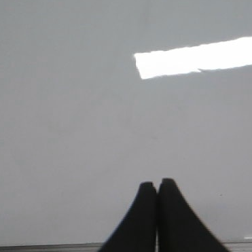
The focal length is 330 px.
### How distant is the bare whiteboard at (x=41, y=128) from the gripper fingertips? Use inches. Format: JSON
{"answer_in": 9.1}

